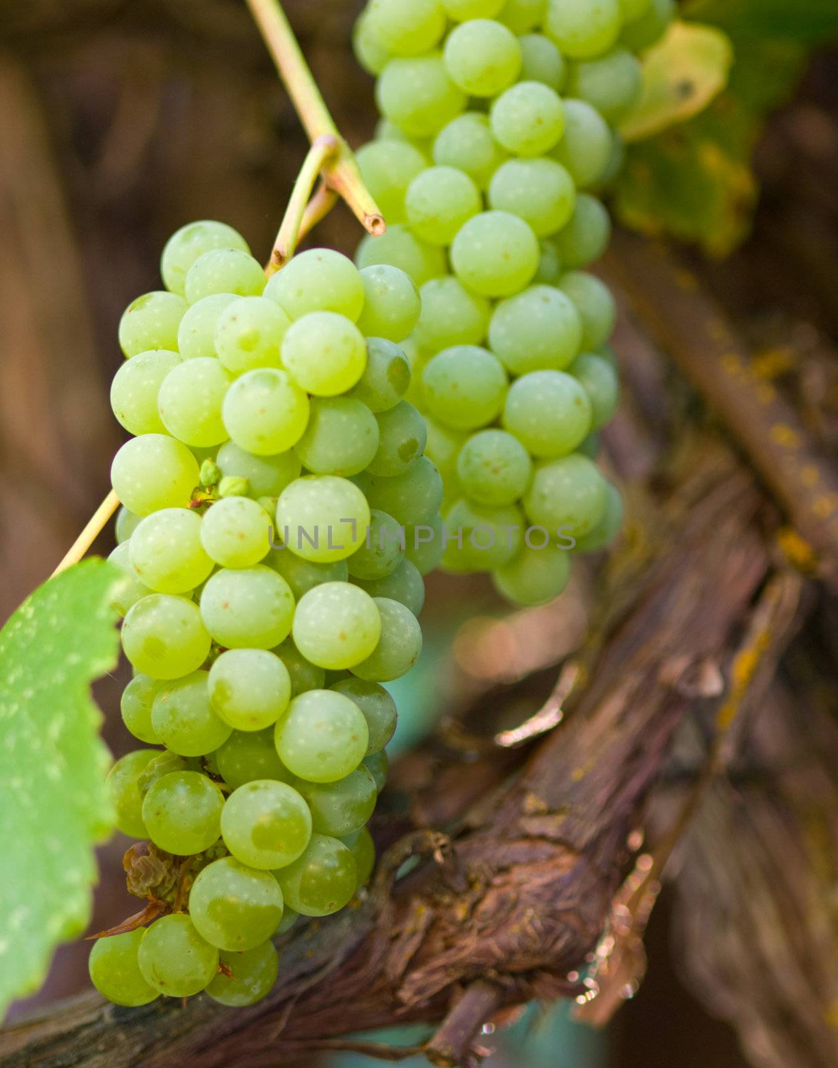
The width of the bunch of green grapes at (261, 596) is 5 cm.
The longest side of the bunch of green grapes at (261, 596) is approximately 13 cm.
